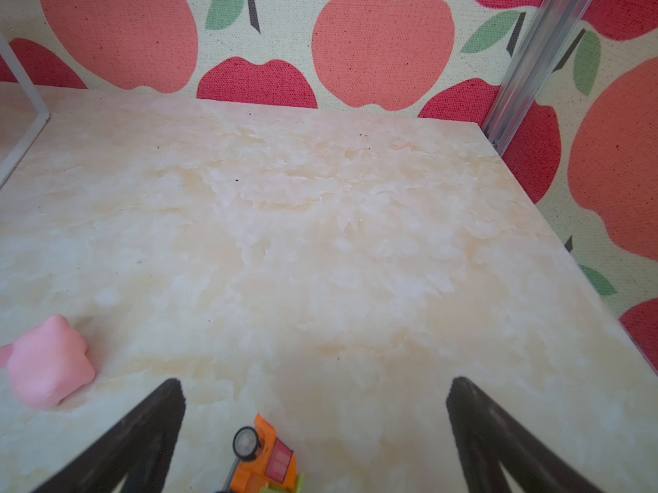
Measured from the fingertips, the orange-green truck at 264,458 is 4.4cm away.
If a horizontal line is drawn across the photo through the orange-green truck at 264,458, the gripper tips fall above it.
